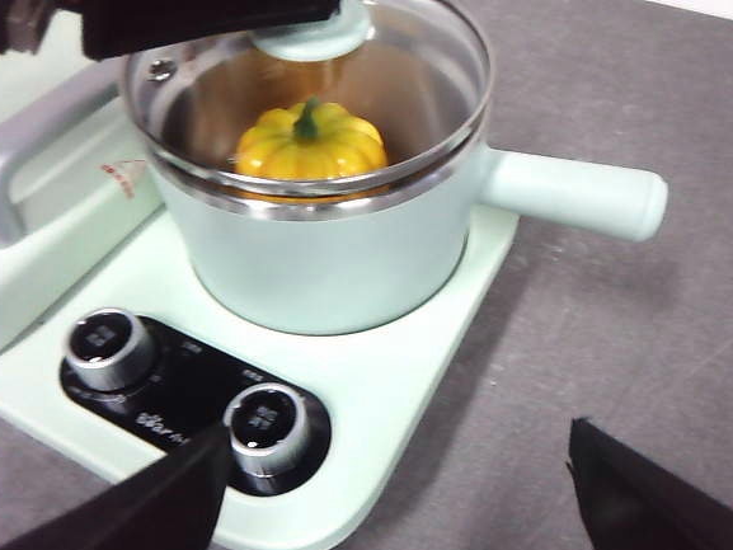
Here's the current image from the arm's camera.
The pumpkin near (310, 144) is on the left or the right of the end effector? Answer: My answer: left.
In the gripper's frame, where vertically is the pumpkin near (310, 144) compared with the gripper's line of pointing in mm? Answer: 42 mm up.
Along the approach direction, how far must the gripper still advance to reach the pumpkin near (310, 144) in mm? Answer: I'd say 194 mm.
